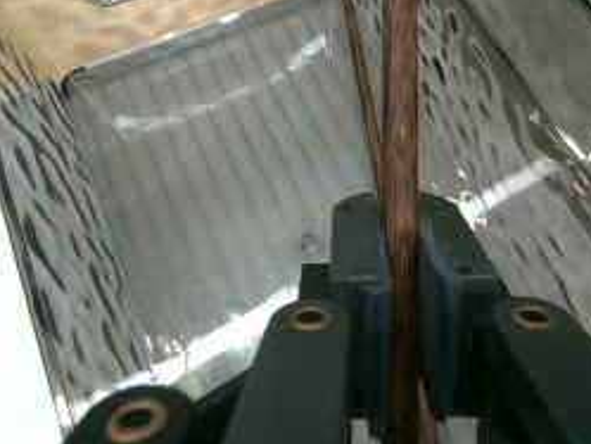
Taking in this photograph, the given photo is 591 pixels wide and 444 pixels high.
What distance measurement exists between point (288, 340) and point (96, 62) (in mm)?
230

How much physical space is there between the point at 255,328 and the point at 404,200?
0.127 meters

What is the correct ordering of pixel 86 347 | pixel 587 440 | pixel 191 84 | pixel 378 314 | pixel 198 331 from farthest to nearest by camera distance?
1. pixel 191 84
2. pixel 198 331
3. pixel 86 347
4. pixel 378 314
5. pixel 587 440

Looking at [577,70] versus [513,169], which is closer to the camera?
[577,70]

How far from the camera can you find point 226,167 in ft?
0.761

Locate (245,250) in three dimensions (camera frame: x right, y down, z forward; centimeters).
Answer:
(-2.0, 1.2, 21.8)

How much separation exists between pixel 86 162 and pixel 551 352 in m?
0.221

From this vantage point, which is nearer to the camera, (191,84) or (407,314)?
(407,314)

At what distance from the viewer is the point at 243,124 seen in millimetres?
239

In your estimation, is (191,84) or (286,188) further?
(191,84)

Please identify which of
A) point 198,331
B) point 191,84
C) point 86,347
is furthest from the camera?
point 191,84

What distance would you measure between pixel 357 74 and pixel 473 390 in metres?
0.191

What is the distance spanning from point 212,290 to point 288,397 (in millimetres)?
158

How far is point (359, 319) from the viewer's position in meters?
0.080

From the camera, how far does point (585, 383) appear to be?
2.20 inches

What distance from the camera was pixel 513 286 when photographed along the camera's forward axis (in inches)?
7.95

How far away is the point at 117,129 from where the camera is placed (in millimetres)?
244

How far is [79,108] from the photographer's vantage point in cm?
25.0

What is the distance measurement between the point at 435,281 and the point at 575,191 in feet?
0.528

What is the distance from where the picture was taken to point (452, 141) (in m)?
0.225

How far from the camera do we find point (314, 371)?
0.205 feet

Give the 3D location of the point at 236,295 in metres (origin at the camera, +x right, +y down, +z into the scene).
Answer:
(-0.023, 0.029, 0.212)

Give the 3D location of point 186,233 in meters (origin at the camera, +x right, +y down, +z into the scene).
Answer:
(-0.045, 0.005, 0.223)
